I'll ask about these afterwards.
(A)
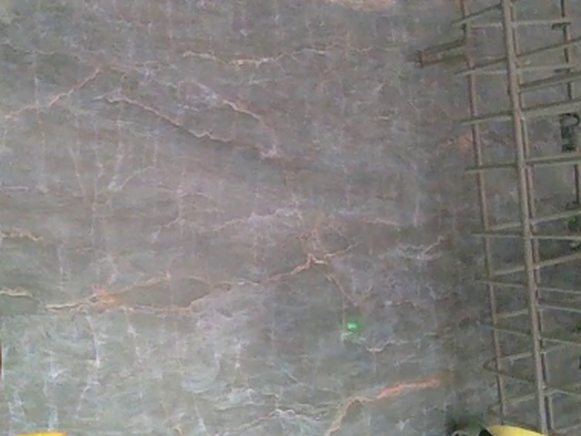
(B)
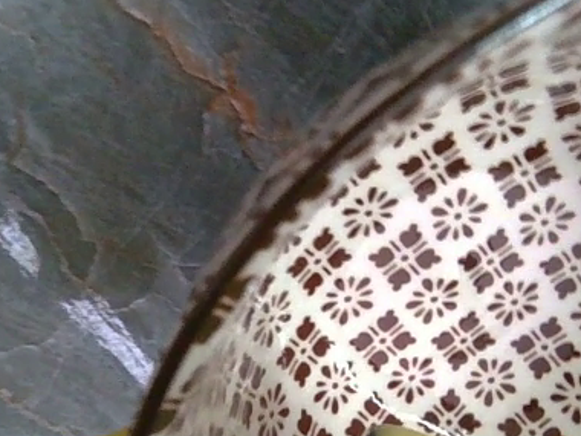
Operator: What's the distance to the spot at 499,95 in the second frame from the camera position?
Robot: About 9.0 cm
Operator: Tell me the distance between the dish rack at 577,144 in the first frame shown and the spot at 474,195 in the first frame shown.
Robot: About 11.9 cm
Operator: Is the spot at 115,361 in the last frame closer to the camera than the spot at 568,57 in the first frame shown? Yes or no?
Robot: Yes
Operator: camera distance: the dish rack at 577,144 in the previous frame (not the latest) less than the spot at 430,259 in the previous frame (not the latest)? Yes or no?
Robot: No
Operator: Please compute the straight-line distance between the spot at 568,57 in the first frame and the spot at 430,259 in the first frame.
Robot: About 20.8 cm
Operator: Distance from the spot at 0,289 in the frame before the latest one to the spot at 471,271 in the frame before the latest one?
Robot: About 30.7 cm
